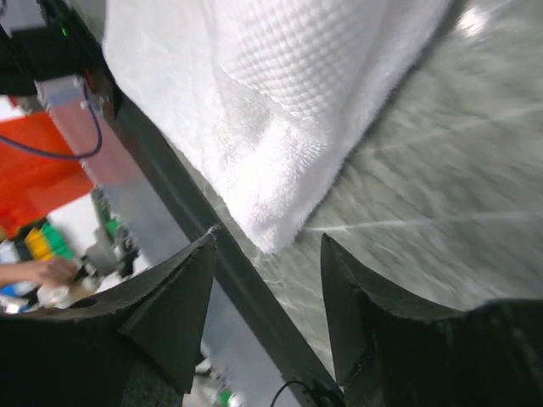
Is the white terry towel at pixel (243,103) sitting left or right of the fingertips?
Left

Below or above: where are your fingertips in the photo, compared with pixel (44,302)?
Above

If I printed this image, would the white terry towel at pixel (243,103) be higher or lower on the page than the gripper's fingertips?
Higher

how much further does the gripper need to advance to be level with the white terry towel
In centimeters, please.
6.6 cm

